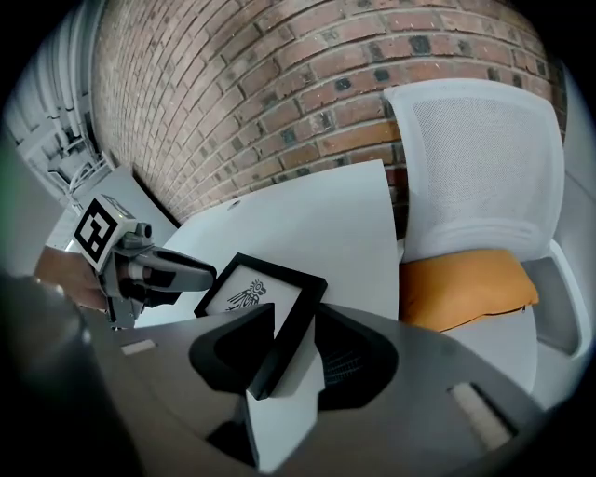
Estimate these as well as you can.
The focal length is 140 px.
Q1. If I'm looking through this camera, how far away is the spot at (181, 145)? Use a full sentence.
A1. The spot at (181, 145) lies at roughly 44.9 cm from the camera.

Q2. If I'm looking through this camera, how far away is the spot at (265, 168)? Use a full sentence.
A2. The spot at (265, 168) lies at roughly 43.1 cm from the camera.

Q3. If I'm looking through this camera, how far away is the spot at (342, 111)? Use a full sentence.
A3. The spot at (342, 111) lies at roughly 24.3 cm from the camera.

Q4. If I'm looking through this camera, how far away is the spot at (222, 242)? Use a full sentence.
A4. The spot at (222, 242) lies at roughly 31.2 cm from the camera.

